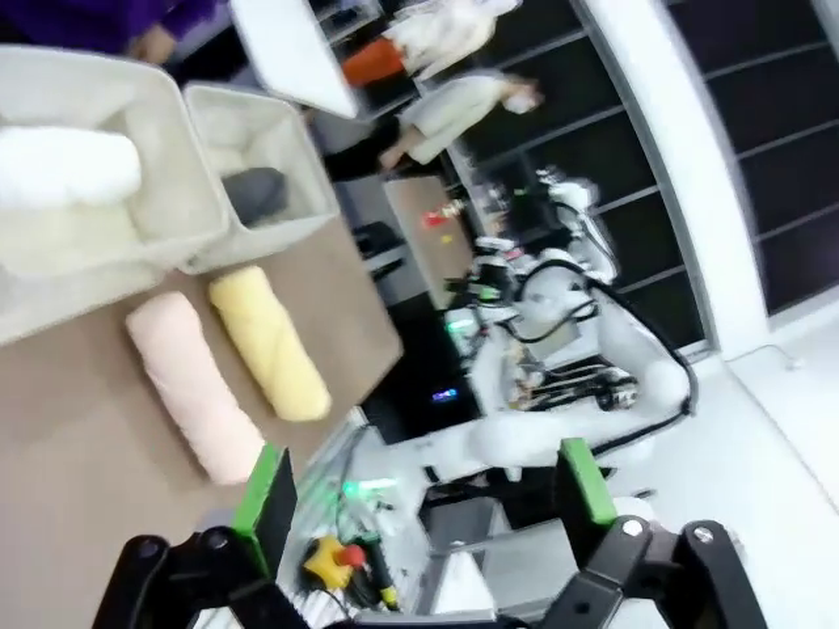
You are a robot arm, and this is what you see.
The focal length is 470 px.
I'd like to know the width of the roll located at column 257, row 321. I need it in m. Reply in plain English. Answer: Maybe 0.078 m.
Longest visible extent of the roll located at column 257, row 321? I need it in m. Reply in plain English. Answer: Around 0.219 m, longest side.
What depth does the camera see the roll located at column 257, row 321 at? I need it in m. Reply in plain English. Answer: 0.583 m, roughly.
